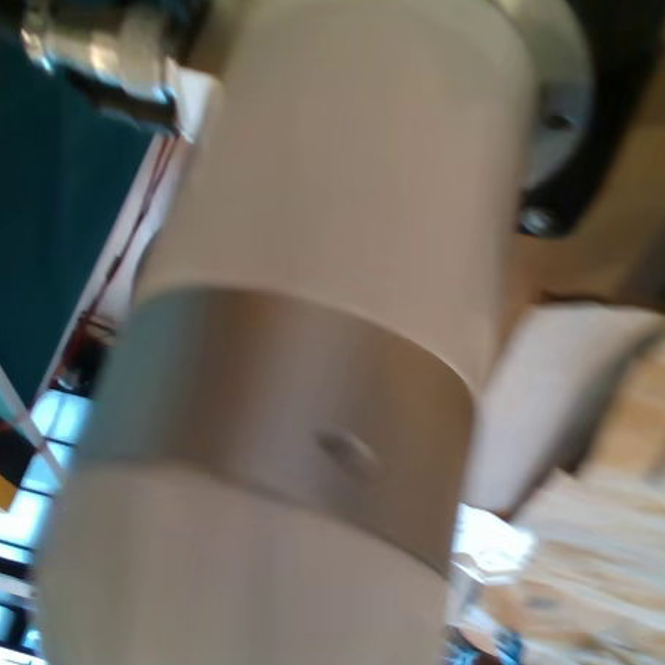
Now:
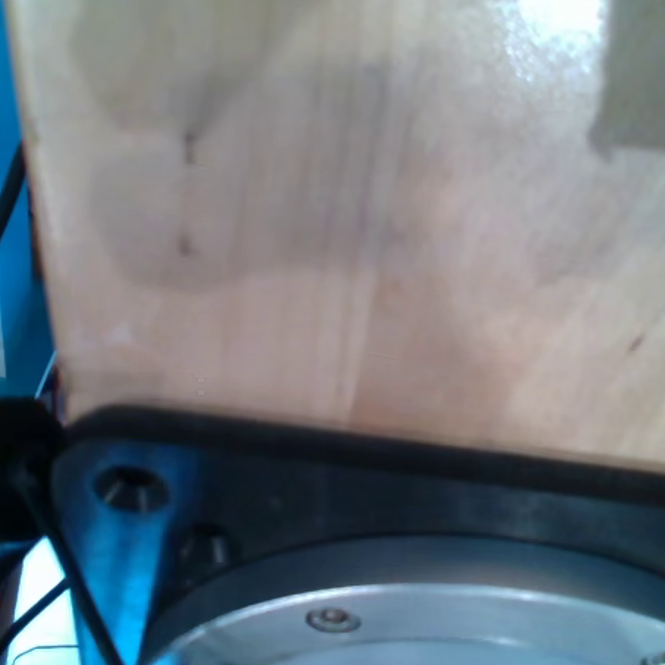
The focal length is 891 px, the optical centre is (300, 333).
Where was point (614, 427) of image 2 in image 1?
out of view
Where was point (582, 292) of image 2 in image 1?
out of view
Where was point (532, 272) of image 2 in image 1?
out of view
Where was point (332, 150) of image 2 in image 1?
out of view
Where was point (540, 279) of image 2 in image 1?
out of view
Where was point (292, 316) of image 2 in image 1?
out of view
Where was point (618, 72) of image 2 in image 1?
out of view
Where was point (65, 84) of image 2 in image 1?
out of view
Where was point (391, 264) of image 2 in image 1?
out of view
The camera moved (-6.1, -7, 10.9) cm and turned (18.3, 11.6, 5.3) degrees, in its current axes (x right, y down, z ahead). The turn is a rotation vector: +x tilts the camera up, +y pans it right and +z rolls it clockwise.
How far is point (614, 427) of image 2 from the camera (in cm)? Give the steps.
Match in image 1: out of view, so can't triangulate
Estimated depth ≈ 13.1 cm
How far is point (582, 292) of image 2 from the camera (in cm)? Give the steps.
Match in image 1: out of view, so can't triangulate
Estimated depth ≈ 11.5 cm
